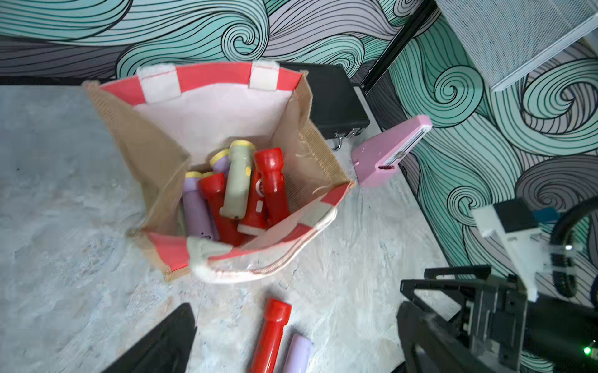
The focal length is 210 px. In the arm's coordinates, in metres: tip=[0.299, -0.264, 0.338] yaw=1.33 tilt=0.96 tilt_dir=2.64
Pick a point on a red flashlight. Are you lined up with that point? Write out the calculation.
Red flashlight: at (268, 158)
Going straight down, the gripper lands at: (231, 299)
Error right in the image ~ 0.019 m
Error up in the image ~ 0.184 m
Image right, in the arm's axes = (cos(yaw), sin(yaw)) = (cos(1.33), sin(1.33)) = (0.238, 0.971)
Image up, in the arm's axes = (-sin(yaw), cos(yaw)) = (-0.971, 0.238)
Move = error right * image right + error up * image up = 0.019 * (0.238, 0.971) + 0.184 * (-0.971, 0.238) = (-0.174, 0.062) m
Goal = tip + move = (0.299, -0.264) + (-0.174, 0.062) = (0.125, -0.202) m
Distance to move = sqrt((-0.174)**2 + 0.062**2) = 0.185 m
Lined up (within 0.02 m)? 0.185 >= 0.02, so no
